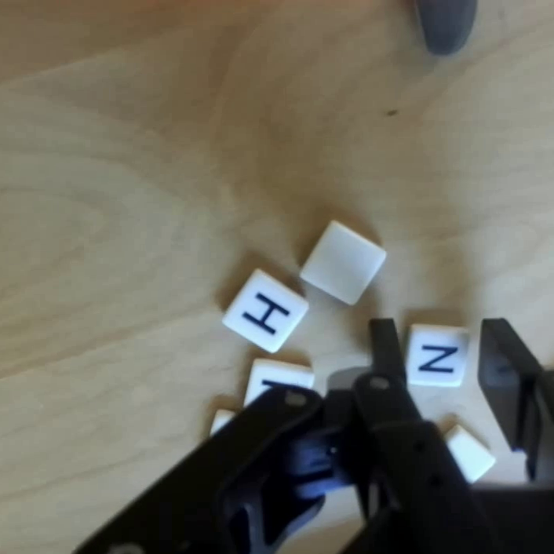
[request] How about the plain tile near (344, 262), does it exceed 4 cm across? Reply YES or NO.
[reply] NO
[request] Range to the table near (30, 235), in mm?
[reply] 155 mm or so.
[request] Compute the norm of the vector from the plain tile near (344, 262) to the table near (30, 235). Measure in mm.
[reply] It comes to 85 mm.
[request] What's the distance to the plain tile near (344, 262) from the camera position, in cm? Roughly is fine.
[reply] Looks like 16 cm.
